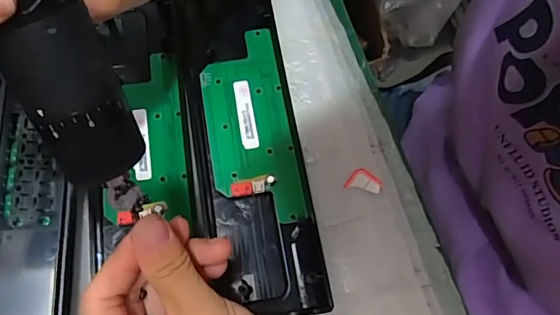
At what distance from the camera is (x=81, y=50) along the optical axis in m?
0.148

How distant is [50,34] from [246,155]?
0.171 metres

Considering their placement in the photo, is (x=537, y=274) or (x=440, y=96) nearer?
(x=537, y=274)

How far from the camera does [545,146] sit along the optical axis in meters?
0.278

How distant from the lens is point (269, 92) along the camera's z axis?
12.27 inches

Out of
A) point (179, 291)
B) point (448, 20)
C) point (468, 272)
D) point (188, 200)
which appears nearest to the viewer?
point (179, 291)

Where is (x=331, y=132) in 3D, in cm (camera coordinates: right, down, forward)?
(3.5, -1.7, 31.9)

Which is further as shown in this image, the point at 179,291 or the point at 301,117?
the point at 301,117

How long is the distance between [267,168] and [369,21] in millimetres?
934

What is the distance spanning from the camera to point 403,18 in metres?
1.132

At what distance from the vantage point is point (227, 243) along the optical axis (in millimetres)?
219

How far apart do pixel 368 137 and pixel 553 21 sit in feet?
0.408

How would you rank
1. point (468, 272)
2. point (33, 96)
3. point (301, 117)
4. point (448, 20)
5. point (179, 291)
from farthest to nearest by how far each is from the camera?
point (448, 20)
point (468, 272)
point (301, 117)
point (179, 291)
point (33, 96)

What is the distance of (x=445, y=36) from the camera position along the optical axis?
1.205 metres

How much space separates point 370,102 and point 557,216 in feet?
0.433

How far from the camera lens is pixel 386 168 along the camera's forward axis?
0.315 metres

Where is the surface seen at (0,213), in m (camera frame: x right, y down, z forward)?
(-0.161, 0.033, 0.254)

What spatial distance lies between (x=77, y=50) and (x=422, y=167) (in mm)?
340

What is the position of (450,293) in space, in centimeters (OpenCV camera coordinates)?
(10.5, 8.4, 29.3)

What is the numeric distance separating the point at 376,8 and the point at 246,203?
94.9 cm

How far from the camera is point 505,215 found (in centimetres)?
31.8

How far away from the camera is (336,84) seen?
0.330 meters

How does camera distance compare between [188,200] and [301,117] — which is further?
[301,117]
